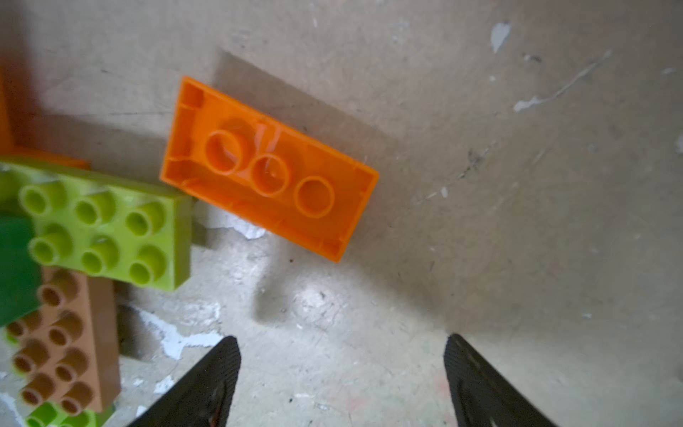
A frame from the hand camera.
What tool-frame translation puts the tip on the upturned orange brick @ column 269, row 169?
A: 2.5 cm to the right; 6.3 cm down; 1.6 cm forward
B: 2.5 cm to the left; 6.3 cm up; 1.6 cm forward
C: 2.5 cm to the right; 6.3 cm up; 1.6 cm forward
D: 2.5 cm to the left; 6.3 cm down; 1.6 cm forward
B: 2.5 cm to the left; 6.3 cm up; 1.6 cm forward
